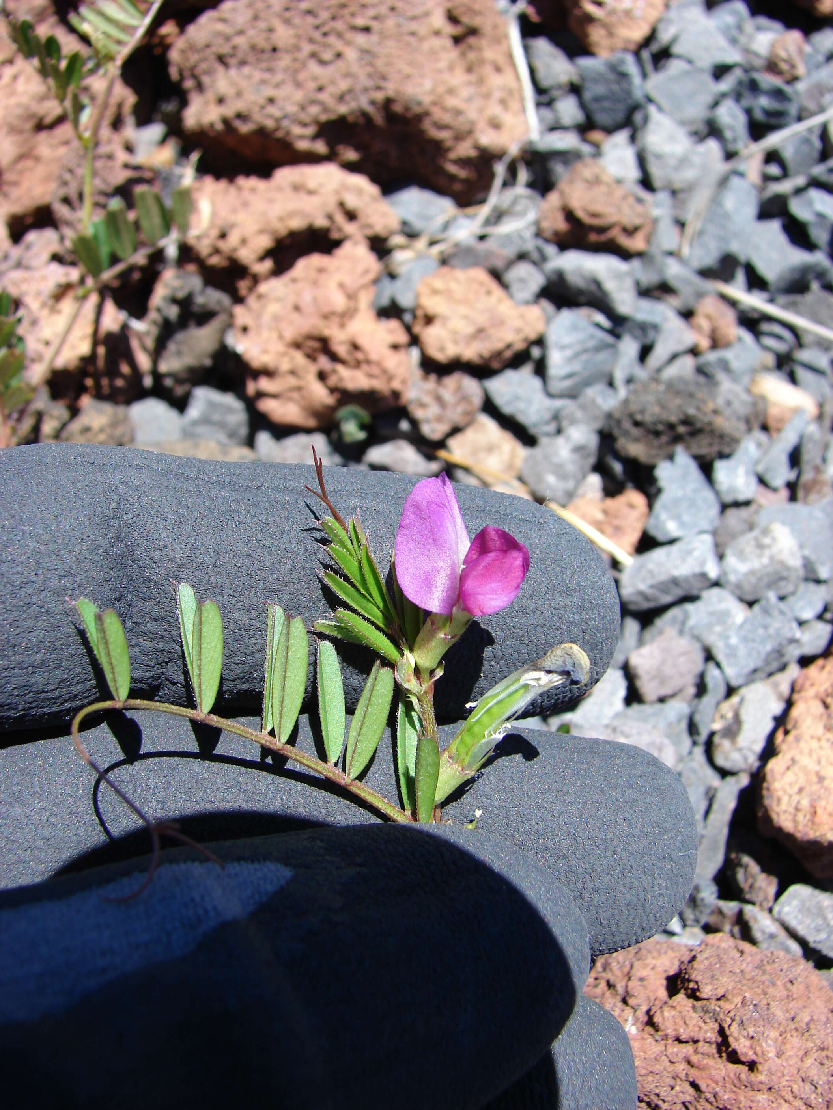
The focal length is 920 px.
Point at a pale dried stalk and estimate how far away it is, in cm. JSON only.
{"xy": [552, 505], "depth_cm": 14.9}
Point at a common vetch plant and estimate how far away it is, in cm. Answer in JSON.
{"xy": [379, 627], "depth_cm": 9.4}
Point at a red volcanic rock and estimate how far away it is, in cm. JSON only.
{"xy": [283, 213], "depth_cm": 15.0}
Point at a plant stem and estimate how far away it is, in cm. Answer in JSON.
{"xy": [238, 732], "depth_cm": 8.8}
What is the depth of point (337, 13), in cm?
14.9
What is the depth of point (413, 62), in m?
0.15
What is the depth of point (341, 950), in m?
0.07
